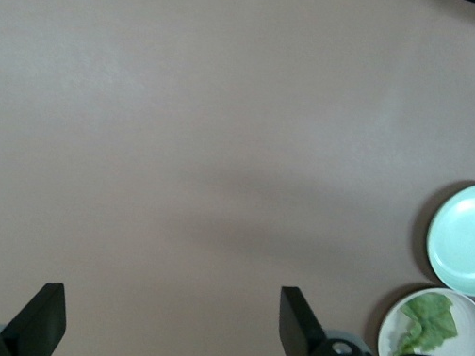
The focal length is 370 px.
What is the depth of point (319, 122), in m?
0.60
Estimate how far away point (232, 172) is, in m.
0.61
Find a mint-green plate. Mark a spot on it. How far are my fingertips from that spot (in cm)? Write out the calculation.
Where the fingertips would meet: pixel (173, 304), depth ≈ 16.4 cm
Mint-green plate: pixel (462, 228), depth ≈ 62.7 cm
Forward = object depth - fingertip depth = 62.7 - 16.4 = 46.3 cm
Right of the fingertips ≈ 47.1 cm
Down from the fingertips ≈ 4.4 cm
Straight-line distance = √(forward² + right² + down²) = √(46.3² + 47.1² + 4.4²) = 66.2 cm
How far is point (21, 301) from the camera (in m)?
0.61
